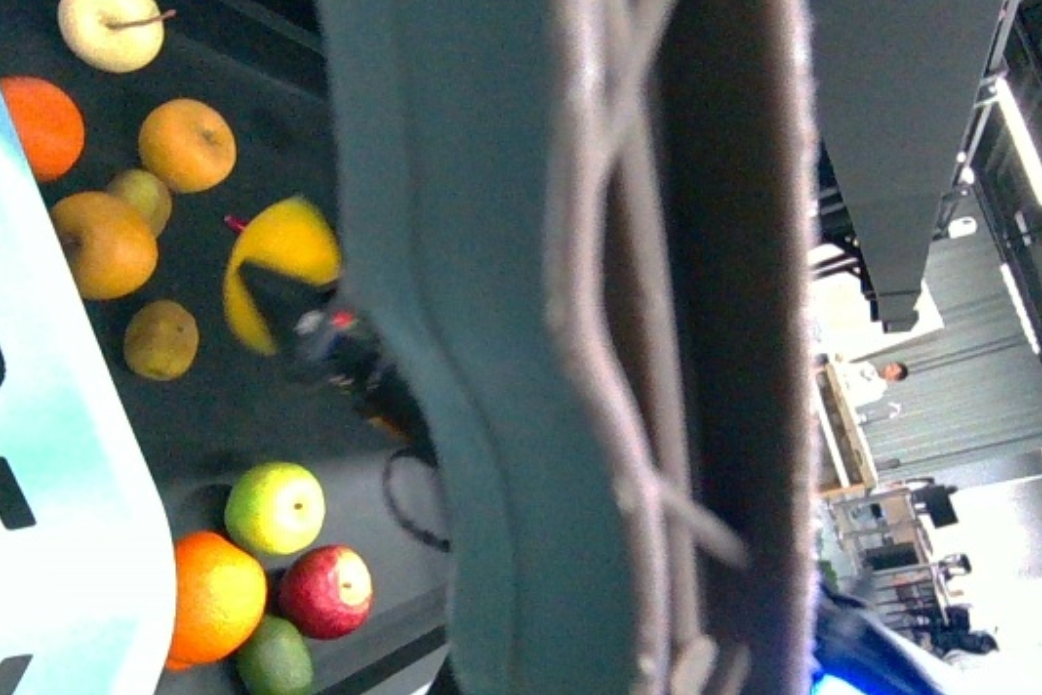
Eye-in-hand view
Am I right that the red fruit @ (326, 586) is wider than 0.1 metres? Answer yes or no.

no

